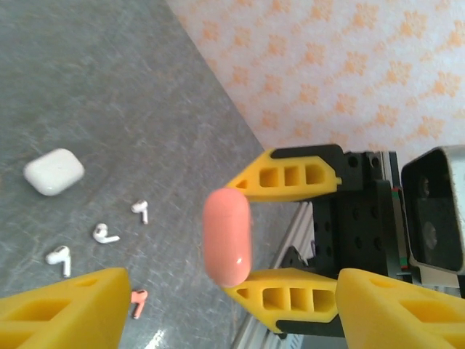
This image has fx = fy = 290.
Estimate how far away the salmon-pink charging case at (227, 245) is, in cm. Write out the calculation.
Real span ≈ 4.3 cm
Edge pixels: (226, 188), (228, 286)
Apparent span = √((228 - 226)² + (286 - 188)²) = 98 px
Distance = focal length · real span / apparent span = 290 · 4.3 / 98 = 12.7 cm
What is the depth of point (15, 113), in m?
0.34
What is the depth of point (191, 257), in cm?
44.0
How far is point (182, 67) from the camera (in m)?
0.64
